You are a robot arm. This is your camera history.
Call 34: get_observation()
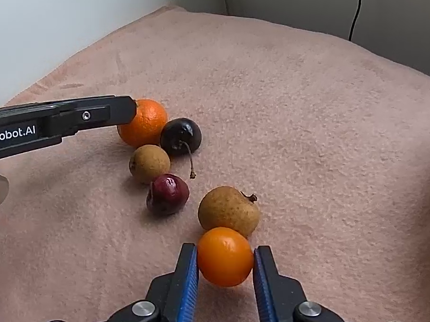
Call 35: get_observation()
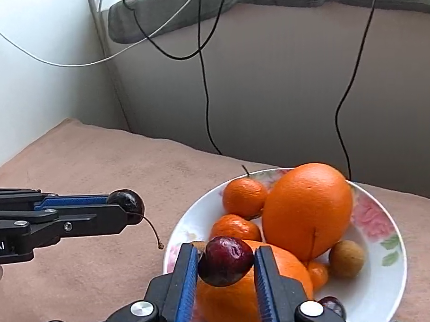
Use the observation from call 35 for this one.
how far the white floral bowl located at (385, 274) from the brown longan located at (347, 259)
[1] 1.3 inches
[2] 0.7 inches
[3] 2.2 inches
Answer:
[1]
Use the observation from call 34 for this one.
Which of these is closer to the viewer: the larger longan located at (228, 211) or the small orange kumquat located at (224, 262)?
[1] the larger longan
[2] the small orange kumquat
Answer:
[2]
